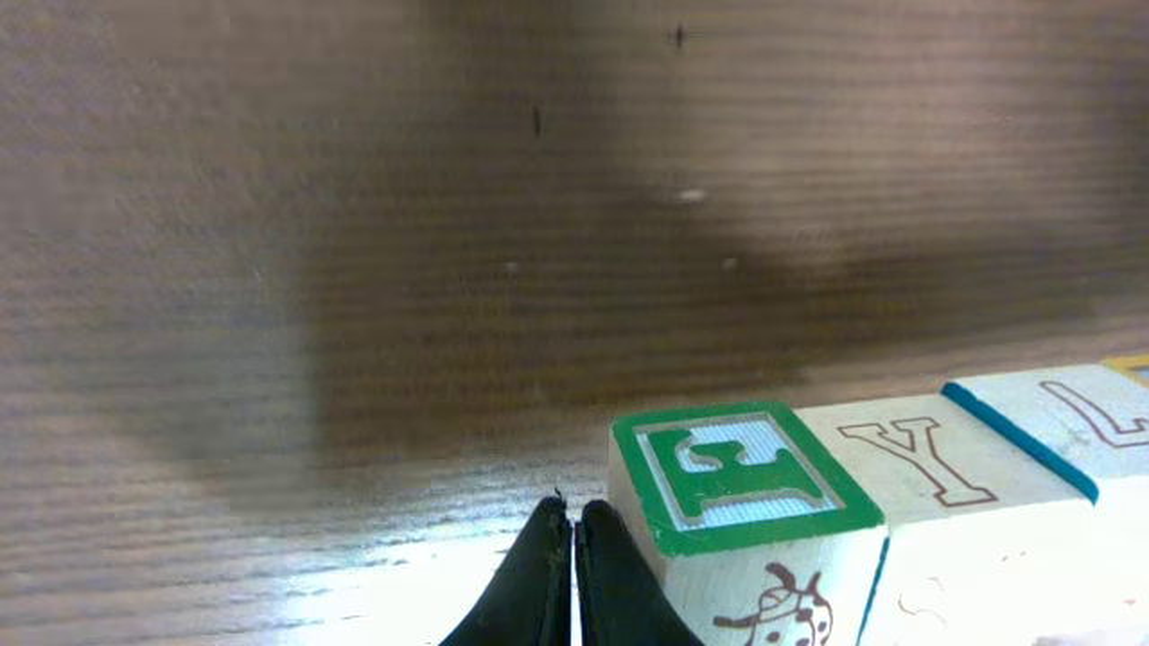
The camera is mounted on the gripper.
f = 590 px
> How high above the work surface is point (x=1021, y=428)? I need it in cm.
5.2
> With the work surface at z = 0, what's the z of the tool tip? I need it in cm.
3.2
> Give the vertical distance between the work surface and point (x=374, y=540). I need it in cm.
0.0
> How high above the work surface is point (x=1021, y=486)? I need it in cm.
5.9
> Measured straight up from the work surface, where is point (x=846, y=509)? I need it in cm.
5.9
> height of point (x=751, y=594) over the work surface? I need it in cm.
5.9
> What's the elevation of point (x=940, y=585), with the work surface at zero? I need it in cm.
5.7
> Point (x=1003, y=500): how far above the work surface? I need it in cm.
6.0
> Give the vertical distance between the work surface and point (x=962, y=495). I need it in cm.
5.8
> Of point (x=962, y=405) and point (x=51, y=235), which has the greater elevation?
point (x=962, y=405)
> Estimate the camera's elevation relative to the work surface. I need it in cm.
12.3
